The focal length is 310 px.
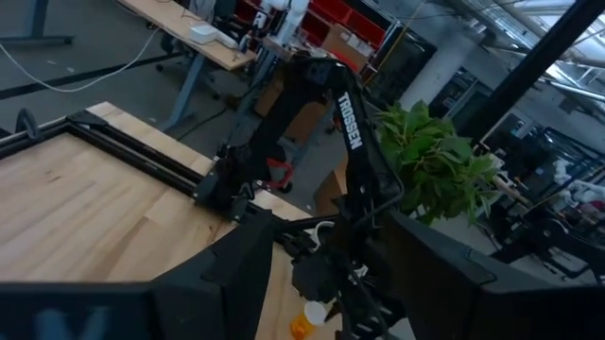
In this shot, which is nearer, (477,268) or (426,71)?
(477,268)

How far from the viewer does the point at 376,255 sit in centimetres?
40.7

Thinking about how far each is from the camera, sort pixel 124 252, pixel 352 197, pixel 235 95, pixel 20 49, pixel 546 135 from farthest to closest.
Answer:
pixel 546 135 → pixel 235 95 → pixel 20 49 → pixel 124 252 → pixel 352 197

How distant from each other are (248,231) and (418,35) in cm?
545.1

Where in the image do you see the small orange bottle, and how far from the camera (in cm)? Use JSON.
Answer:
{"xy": [304, 320], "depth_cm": 56.8}

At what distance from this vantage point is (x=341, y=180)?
2.594m

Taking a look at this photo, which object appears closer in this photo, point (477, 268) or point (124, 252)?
point (477, 268)

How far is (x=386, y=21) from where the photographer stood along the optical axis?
4458 millimetres

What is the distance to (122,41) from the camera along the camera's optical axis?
124.54 inches

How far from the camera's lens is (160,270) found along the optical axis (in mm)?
534

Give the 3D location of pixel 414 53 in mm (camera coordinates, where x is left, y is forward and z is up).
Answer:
(-1749, 4844, 1901)

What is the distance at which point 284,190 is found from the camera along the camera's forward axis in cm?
264.2

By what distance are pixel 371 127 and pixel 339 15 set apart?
413.5cm

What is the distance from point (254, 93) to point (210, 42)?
1.593 feet

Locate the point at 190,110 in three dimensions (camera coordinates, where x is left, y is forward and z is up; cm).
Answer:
(104.5, 279.8, 56.7)

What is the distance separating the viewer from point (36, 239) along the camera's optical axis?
46.3 centimetres

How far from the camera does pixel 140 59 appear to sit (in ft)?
10.035

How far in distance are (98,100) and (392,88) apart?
4.162 meters
